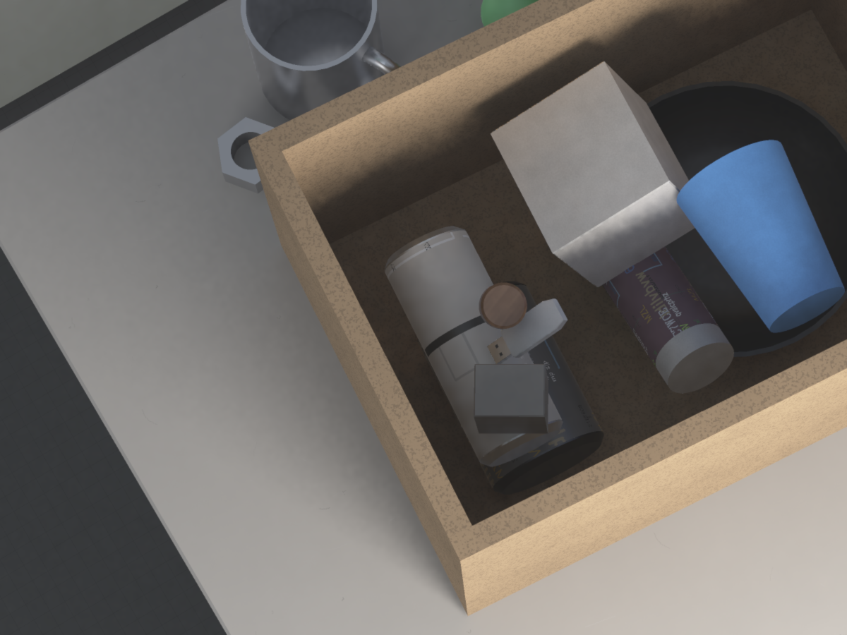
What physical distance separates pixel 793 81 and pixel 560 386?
0.266 meters

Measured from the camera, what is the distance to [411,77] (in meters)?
1.552

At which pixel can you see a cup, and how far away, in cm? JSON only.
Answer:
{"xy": [764, 234], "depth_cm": 154.7}

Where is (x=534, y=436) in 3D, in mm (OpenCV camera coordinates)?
(63, 67, 1600)

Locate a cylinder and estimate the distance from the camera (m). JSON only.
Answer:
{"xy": [502, 305], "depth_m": 1.569}

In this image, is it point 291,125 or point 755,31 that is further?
point 755,31

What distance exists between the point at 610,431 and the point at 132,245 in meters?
0.320

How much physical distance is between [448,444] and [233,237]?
0.619 feet

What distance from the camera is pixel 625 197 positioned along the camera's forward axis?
1577 millimetres

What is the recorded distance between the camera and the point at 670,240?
1638mm

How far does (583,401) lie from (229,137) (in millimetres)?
282

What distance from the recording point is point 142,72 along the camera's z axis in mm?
1791

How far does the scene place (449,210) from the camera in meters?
1.759

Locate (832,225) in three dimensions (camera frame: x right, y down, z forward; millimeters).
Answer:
(251, -57, 1732)

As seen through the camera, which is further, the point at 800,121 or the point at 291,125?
the point at 800,121

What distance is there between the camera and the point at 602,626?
66.85 inches

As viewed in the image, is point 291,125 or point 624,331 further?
point 624,331

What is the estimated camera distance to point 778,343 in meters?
1.691

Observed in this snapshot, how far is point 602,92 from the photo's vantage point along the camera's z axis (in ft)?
5.246
